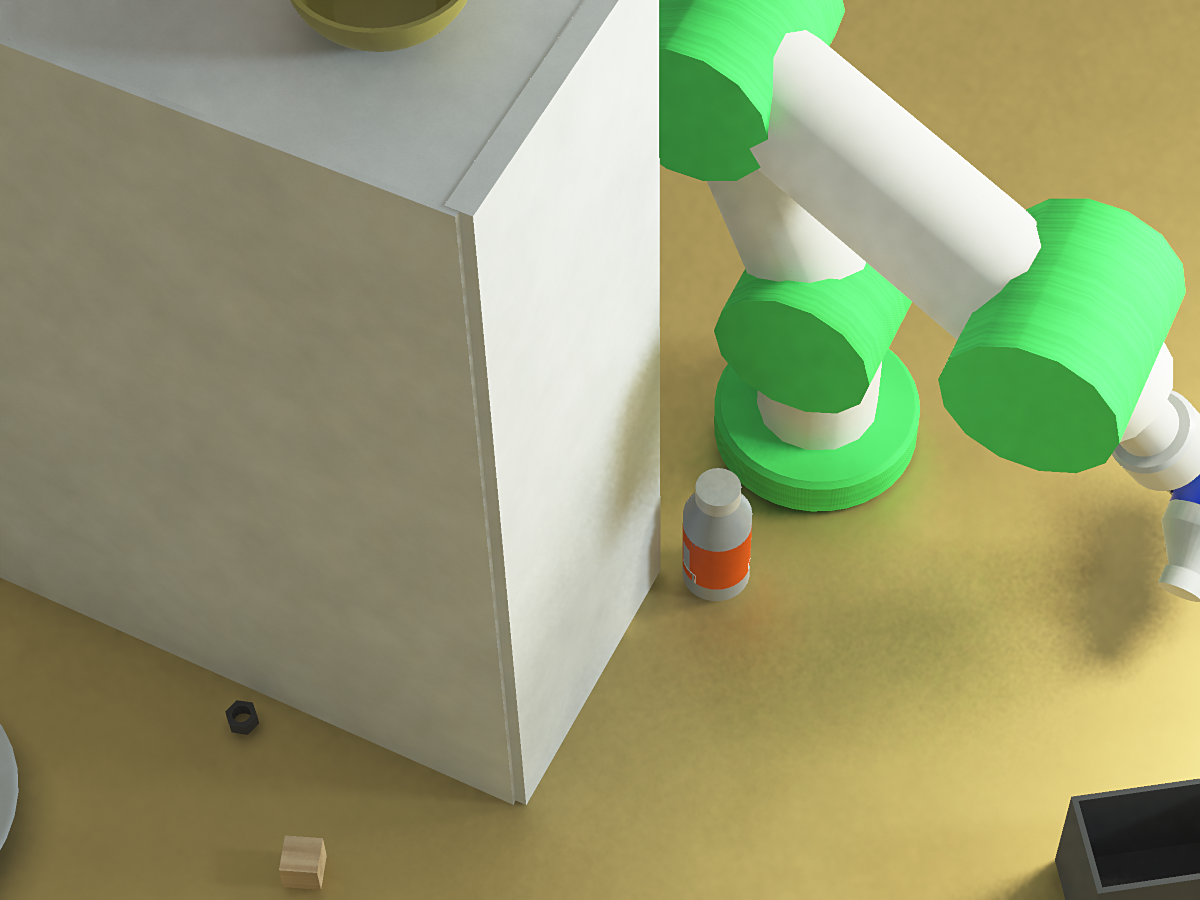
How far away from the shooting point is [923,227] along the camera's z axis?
1.59 metres

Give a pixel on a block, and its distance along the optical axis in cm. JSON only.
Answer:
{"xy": [302, 862], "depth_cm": 174.4}

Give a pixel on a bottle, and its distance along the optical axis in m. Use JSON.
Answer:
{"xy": [716, 537], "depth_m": 1.815}

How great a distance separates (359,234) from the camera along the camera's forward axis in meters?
1.35

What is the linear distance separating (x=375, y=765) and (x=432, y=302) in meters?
0.53

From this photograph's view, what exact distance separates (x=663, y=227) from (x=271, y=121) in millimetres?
759

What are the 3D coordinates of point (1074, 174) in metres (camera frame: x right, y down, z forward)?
(0.360, -0.209, 2.086)

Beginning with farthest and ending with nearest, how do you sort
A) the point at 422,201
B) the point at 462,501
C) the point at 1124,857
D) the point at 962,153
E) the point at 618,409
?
the point at 962,153 > the point at 1124,857 > the point at 618,409 > the point at 462,501 > the point at 422,201

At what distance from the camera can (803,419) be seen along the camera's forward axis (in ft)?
6.16

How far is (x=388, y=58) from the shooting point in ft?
4.45

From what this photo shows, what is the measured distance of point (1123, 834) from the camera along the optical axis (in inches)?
68.39

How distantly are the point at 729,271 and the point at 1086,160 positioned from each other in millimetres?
293

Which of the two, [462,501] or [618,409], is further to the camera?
[618,409]

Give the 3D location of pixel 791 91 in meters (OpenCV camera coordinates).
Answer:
(0.113, -0.212, 1.624)

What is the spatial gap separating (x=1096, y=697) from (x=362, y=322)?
656 millimetres

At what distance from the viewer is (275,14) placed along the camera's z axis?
1.38m

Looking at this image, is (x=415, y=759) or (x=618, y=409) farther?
(x=415, y=759)

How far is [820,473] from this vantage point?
1.89 metres

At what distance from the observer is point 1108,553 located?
1.89m
